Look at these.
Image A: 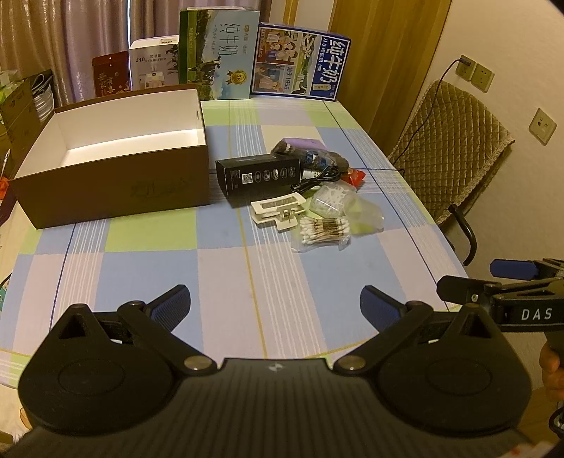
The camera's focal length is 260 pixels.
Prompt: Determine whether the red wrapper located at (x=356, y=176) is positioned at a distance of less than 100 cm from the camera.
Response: Yes

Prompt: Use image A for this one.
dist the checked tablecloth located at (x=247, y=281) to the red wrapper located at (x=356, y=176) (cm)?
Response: Approx. 30.4 cm

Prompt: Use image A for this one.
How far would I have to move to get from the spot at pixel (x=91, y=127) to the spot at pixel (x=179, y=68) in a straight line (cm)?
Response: Approx. 27.5 cm

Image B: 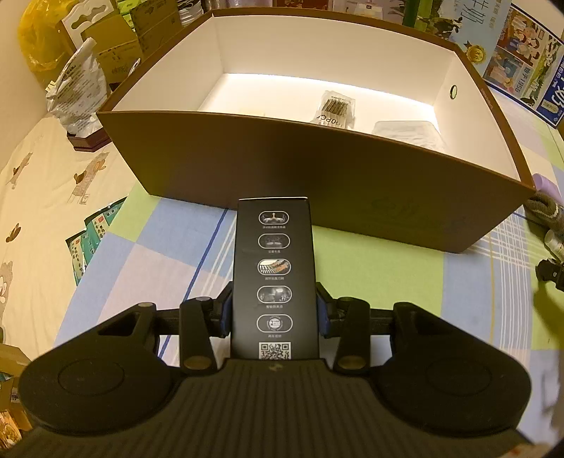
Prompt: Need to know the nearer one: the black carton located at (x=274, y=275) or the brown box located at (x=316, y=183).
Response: The black carton

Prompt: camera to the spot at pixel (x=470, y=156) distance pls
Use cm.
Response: Approx. 21.5 cm

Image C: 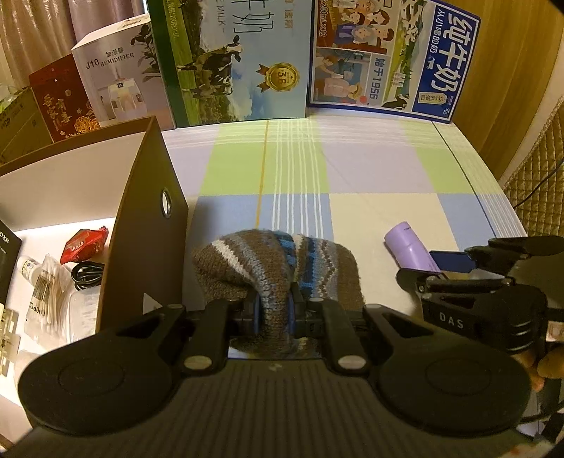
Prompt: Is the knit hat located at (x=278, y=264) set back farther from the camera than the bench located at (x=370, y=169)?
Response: No

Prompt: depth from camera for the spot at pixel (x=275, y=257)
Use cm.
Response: Approx. 14.1 cm

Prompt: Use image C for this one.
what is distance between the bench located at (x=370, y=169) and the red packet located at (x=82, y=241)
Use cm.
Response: Approx. 33.2 cm

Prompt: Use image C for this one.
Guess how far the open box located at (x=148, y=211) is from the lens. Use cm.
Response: Approx. 15.8 cm

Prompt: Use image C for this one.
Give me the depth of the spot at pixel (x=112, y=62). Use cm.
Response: Approx. 25.9 cm

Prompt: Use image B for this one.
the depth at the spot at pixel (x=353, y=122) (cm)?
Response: Approx. 30.1 cm

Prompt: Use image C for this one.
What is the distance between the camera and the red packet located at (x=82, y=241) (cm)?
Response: Approx. 19.8 cm

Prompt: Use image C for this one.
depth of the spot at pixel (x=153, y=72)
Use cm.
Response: Approx. 28.9 cm

